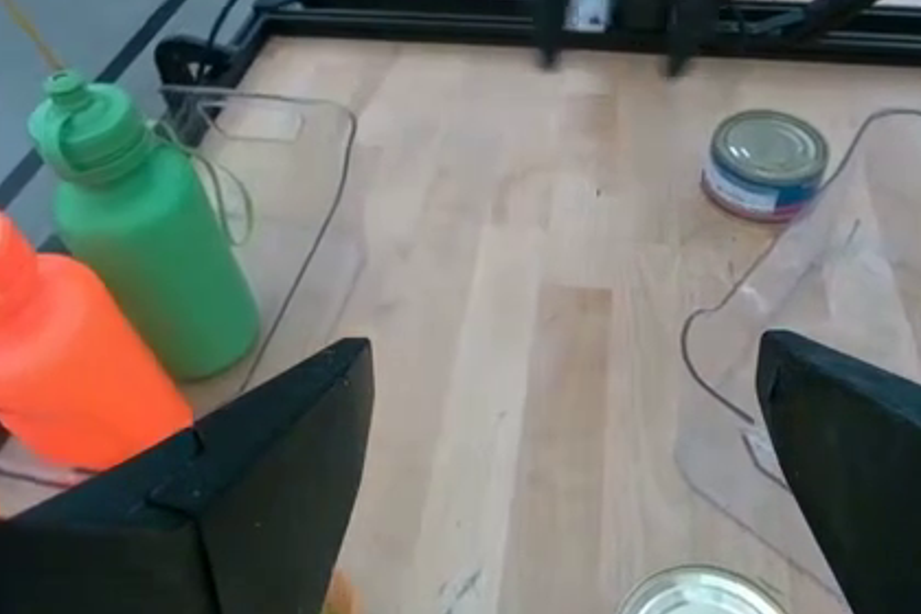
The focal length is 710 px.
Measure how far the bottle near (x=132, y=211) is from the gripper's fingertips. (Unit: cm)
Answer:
29.6 centimeters.
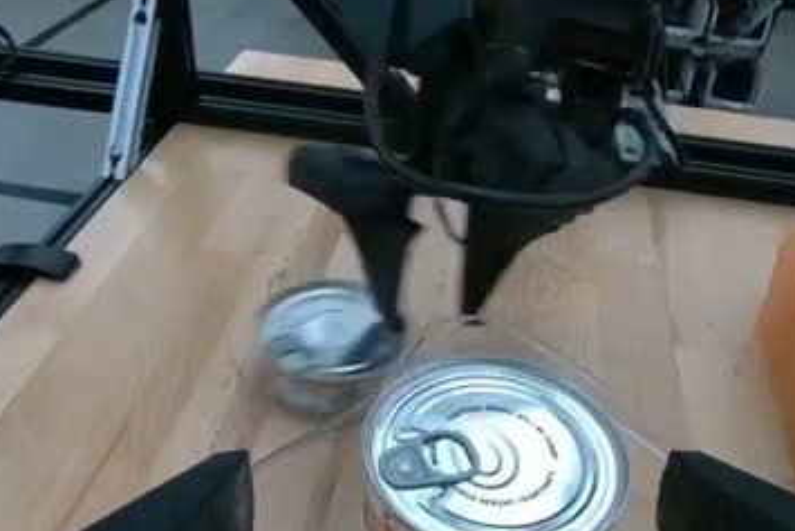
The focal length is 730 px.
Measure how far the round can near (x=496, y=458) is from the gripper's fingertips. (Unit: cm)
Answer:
11.2 centimeters.
